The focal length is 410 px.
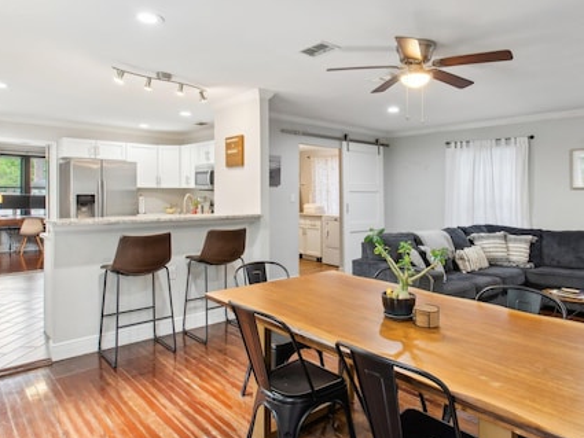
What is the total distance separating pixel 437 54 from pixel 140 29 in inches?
86.4

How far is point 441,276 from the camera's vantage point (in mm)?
4242

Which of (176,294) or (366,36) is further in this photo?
(176,294)

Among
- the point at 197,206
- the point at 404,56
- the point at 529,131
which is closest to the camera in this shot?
the point at 404,56

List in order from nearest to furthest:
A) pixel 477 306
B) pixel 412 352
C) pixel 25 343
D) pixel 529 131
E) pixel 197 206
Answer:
pixel 412 352 < pixel 477 306 < pixel 25 343 < pixel 529 131 < pixel 197 206

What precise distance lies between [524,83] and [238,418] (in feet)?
12.8

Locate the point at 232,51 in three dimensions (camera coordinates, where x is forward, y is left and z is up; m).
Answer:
(3.19, 0.45, 1.31)

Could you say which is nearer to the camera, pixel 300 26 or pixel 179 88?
pixel 300 26

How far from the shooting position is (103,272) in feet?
12.2

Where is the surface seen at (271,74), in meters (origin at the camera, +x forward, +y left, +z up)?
(3.80, 0.18, 1.35)

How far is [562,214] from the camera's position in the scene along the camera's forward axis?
525 cm

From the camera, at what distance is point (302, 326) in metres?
1.85

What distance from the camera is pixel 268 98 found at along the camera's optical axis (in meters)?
4.48

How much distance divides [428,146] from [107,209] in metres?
5.20

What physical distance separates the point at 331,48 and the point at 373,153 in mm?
4219

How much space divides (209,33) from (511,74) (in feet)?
8.96

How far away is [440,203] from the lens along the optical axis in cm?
666

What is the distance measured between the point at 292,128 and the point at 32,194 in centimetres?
677

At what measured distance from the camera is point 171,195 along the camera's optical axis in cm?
786

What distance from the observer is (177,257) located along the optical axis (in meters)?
4.13

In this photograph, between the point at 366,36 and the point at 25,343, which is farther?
the point at 25,343

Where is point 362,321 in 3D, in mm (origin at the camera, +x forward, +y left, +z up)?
(1892, -325, -468)

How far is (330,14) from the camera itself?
8.16 feet
